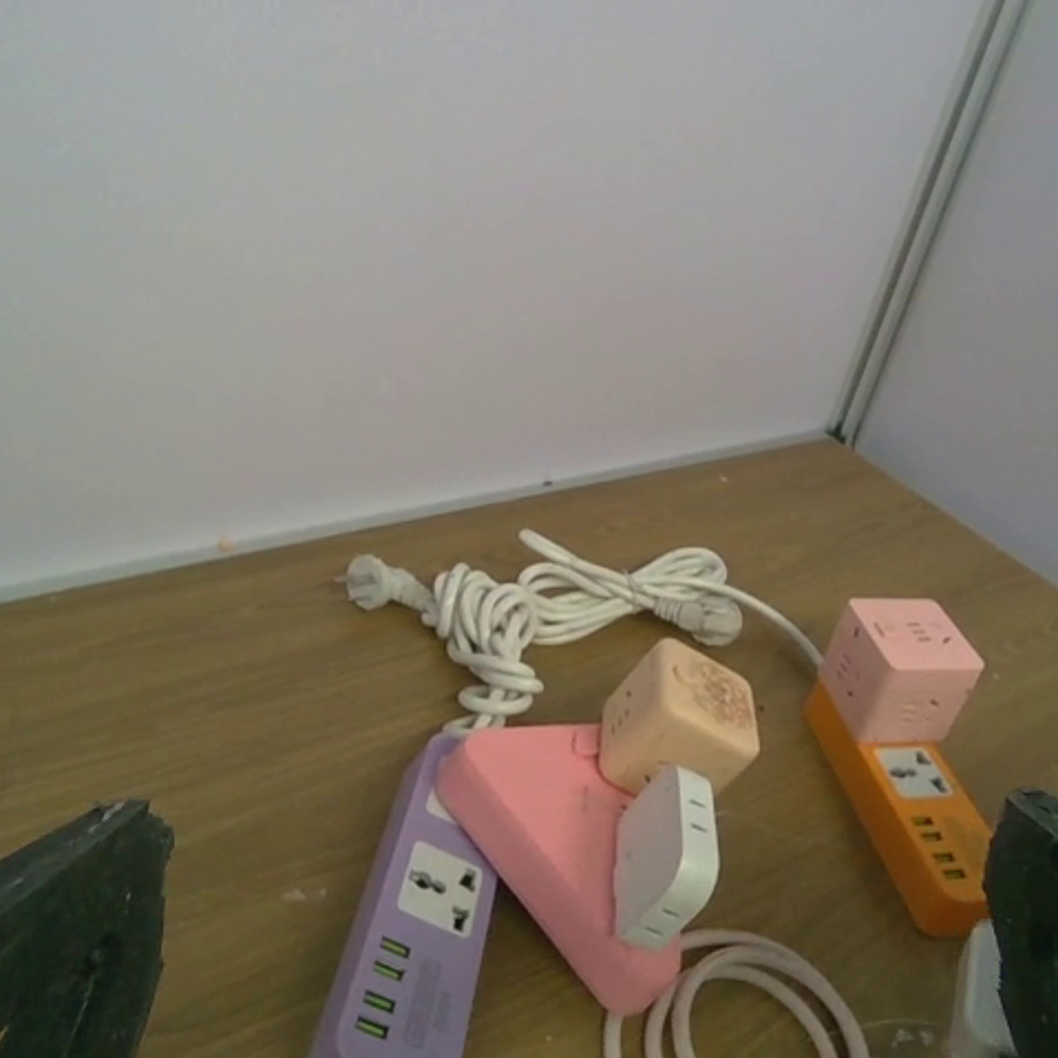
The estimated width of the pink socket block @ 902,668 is 8.8 centimeters.
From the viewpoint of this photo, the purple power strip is 33.0 centimeters away.
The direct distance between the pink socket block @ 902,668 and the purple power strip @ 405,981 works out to 28.8 centimeters.
